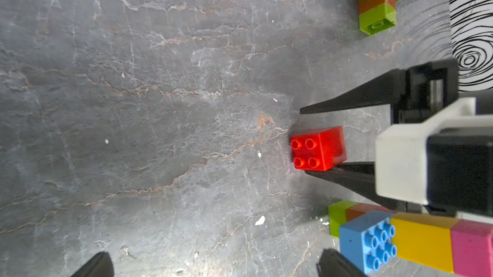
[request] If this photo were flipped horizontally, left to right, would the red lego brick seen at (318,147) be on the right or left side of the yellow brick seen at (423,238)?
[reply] right
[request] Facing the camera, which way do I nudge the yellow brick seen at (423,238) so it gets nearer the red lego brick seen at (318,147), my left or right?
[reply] right
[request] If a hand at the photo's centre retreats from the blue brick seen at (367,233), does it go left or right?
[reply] left
